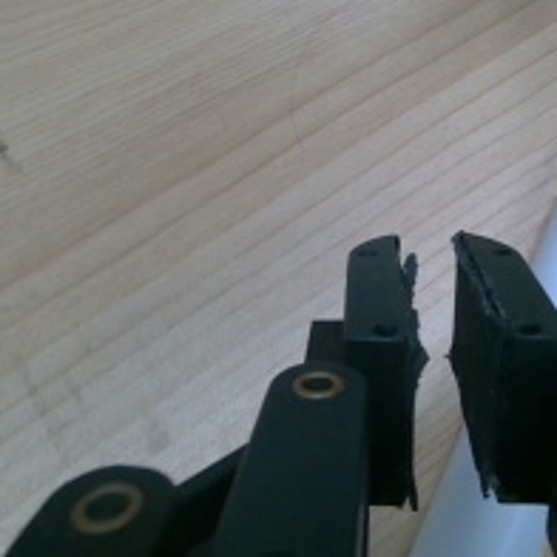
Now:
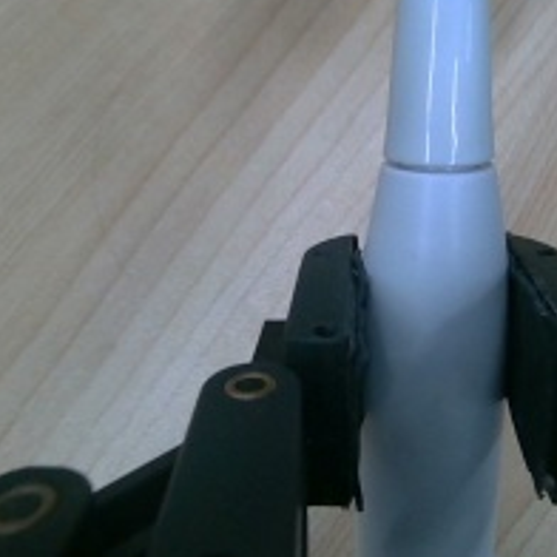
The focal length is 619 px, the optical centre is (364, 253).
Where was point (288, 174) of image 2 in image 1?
[474, 111]
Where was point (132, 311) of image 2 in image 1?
[296, 178]
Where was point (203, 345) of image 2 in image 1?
[353, 227]
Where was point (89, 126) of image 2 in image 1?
[308, 26]
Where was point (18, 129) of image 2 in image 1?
[246, 12]
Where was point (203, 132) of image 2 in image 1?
[407, 58]
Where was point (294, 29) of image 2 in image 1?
[508, 7]
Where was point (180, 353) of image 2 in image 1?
[329, 227]
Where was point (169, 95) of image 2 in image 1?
[385, 23]
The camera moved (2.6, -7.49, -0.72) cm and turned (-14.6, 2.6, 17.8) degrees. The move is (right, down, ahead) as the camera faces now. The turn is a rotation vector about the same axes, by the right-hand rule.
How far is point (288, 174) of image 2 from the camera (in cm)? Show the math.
Same point in image 1: (474, 111)
Lens distortion: small
Corrected for the turn = (474, 111) rotated by (14.6, -2.6, -17.8) degrees = (376, -92)
Disparity in y = -92 - 174 = -266 px
Pixels from centre = -92 - 253 = -345 px
Depth = (focal length * move down - pixels from centre * move ahead) / disparity = (619 * (-7.49) - (-345) * (-0.72)) / (-266) = (-4636.31 - 248.4) / (-266) = -4884.71 / (-266) = 18.4 cm
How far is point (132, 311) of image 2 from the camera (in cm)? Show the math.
Same point in image 1: (296, 178)
Lens distortion: small
Corrected for the turn = (296, 178) rotated by (14.6, -2.6, -17.8) degrees = (216, 42)
Disparity in y = 42 - 311 = -269 px
Pixels from centre = 42 - 253 = -211 px
Depth = (focal length * move down - pixels from centre * move ahead) / disparity = (619 * (-7.49) - (-211) * (-0.72)) / (-269) = (-4636.31 - 151.92) / (-269) = -4788.23 / (-269) = 17.8 cm
